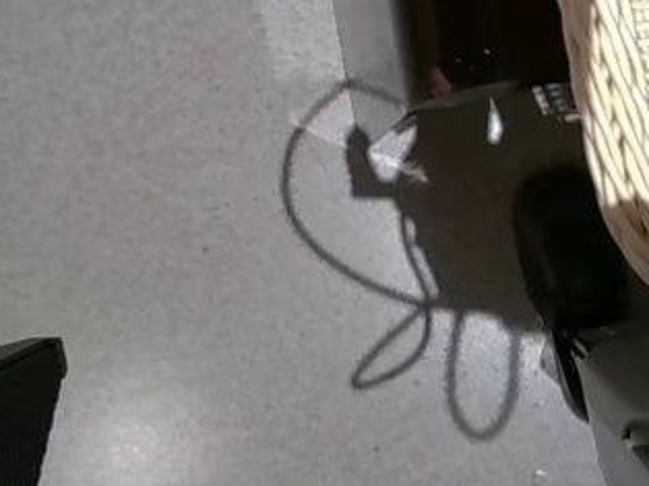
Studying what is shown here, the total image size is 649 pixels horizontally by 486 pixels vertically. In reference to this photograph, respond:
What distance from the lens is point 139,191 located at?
0.58 meters

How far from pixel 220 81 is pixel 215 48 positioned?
2.2 centimetres

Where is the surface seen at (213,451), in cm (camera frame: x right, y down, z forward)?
(-8.3, 15.7, 60.2)

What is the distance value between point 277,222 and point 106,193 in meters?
0.13

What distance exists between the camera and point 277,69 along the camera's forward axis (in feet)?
1.81

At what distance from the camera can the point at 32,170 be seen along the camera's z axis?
599 millimetres

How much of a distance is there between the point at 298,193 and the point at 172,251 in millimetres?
103

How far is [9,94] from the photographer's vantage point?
594 millimetres

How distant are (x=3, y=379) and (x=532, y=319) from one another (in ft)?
1.60

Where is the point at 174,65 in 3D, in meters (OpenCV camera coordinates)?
(-0.104, -0.122, 0.566)

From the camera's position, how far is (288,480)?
0.59 meters

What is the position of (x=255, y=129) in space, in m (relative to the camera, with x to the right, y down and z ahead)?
(-0.048, -0.077, 0.561)

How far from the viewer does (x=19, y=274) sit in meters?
0.61

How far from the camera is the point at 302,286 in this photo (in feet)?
1.87

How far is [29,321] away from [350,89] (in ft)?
0.98

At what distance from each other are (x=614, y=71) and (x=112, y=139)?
0.42 meters

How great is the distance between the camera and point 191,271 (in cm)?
58.5

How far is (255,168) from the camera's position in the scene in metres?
0.56
